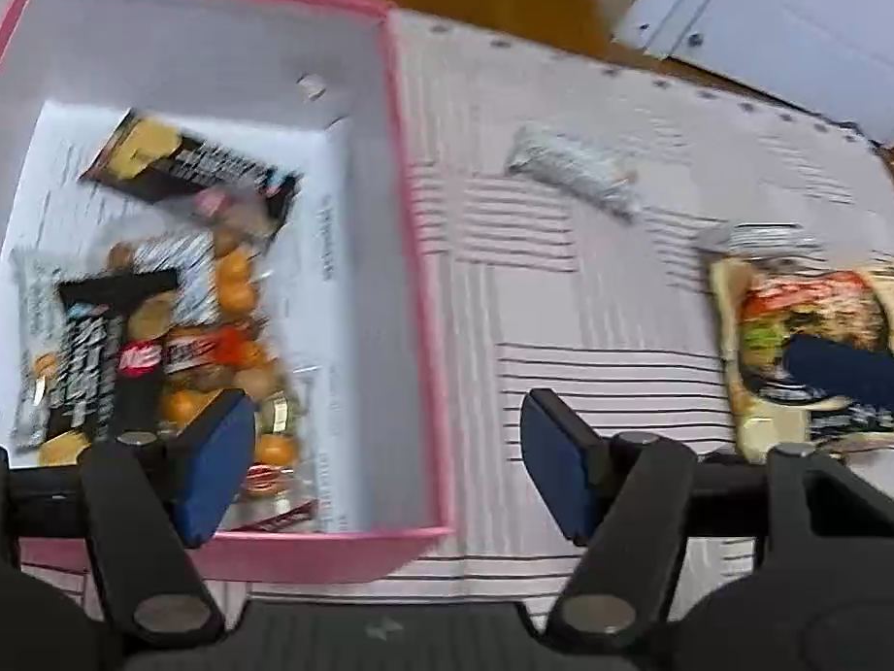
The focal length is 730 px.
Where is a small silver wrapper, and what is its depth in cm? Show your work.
Location: (556, 158)
Edges: (513, 140), (637, 190)
Size in pixels = √((637 − 513)² + (190 − 140)²) = 134 px
Actual size ≈ 9.4 cm
Depth = focal length × actual size ÷ size in pixels = 730 × 9.4 ÷ 134 = 51.2 cm
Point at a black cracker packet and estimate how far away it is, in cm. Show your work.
Location: (147, 158)
Edges: (105, 143), (290, 210)
Size in pixels = √((290 − 105)² + (210 − 143)²) = 197 px
Actual size ≈ 11.7 cm
Depth = focal length × actual size ÷ size in pixels = 730 × 11.7 ÷ 197 = 43.4 cm
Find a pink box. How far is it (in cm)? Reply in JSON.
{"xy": [286, 75], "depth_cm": 42.7}
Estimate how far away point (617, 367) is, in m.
0.419
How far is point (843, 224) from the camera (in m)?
0.582
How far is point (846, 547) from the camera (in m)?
0.061
